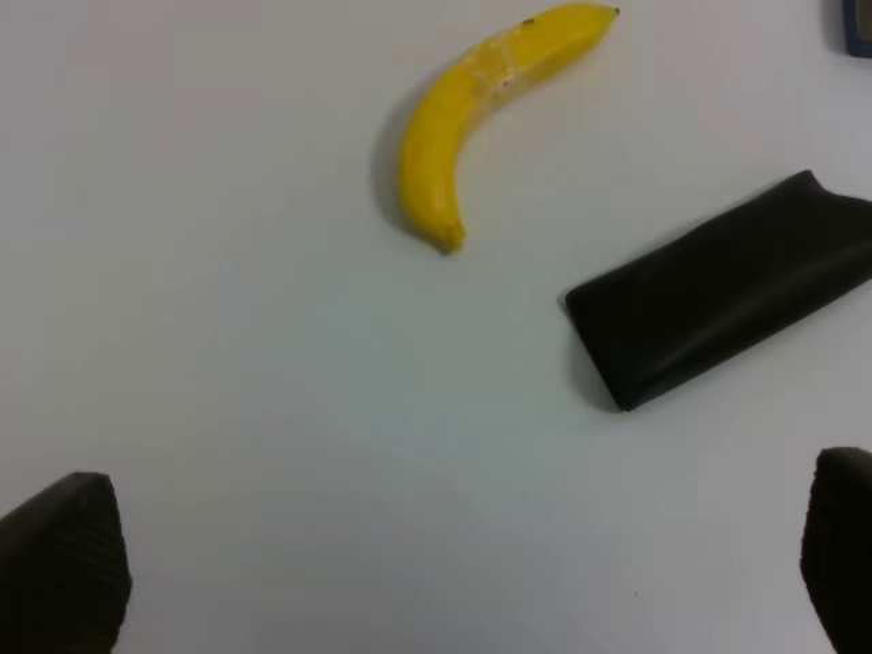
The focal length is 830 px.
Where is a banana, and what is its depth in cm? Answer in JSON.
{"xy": [540, 47], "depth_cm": 46.4}
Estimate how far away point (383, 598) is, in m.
0.374
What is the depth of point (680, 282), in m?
0.412
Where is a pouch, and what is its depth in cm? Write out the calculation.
Pixel: (661, 319)
Opposite edges: (702, 224), (761, 340)
Apparent size = √((761 − 702)² + (340 − 224)²) = 130 px
Real size ≈ 6.6 cm
Depth = focal length × real size / apparent size = 830 × 6.6 / 130 = 42.1 cm
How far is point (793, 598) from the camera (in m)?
0.381
